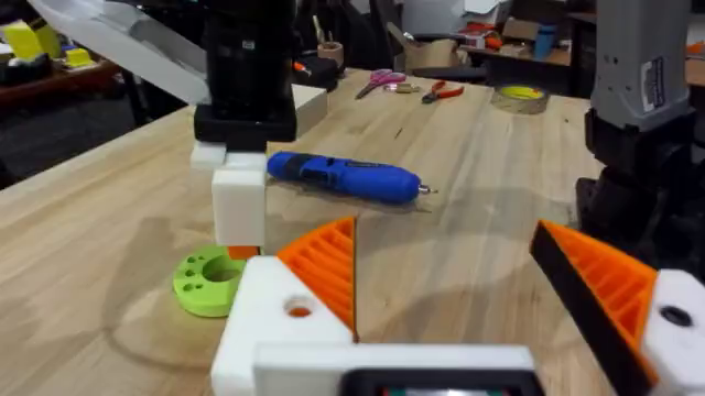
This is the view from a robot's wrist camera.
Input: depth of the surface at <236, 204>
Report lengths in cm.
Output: Approximately 29.2 cm.
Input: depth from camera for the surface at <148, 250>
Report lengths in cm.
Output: Its depth is about 43.1 cm.
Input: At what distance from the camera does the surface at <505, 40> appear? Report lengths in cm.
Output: I'd say 222.4 cm.
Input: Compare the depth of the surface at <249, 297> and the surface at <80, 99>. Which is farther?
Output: The surface at <80, 99> is further.
